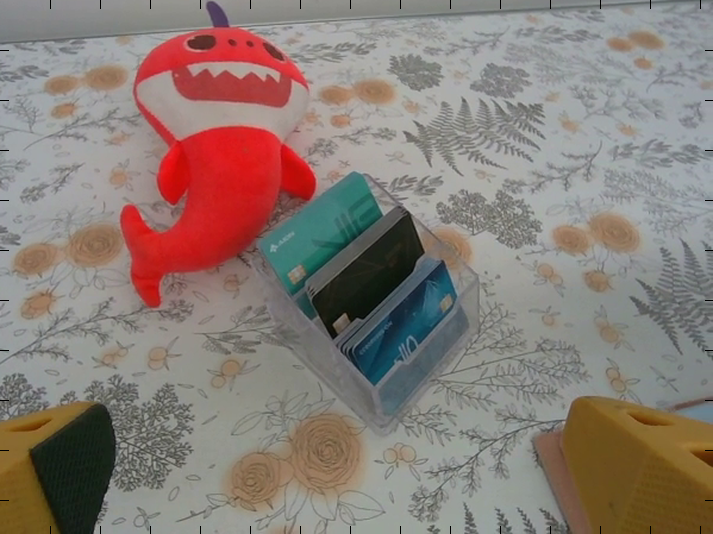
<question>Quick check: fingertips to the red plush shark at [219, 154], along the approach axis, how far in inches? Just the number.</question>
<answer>9.6</answer>
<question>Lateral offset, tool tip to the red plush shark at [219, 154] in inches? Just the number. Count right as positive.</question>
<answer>-3.0</answer>
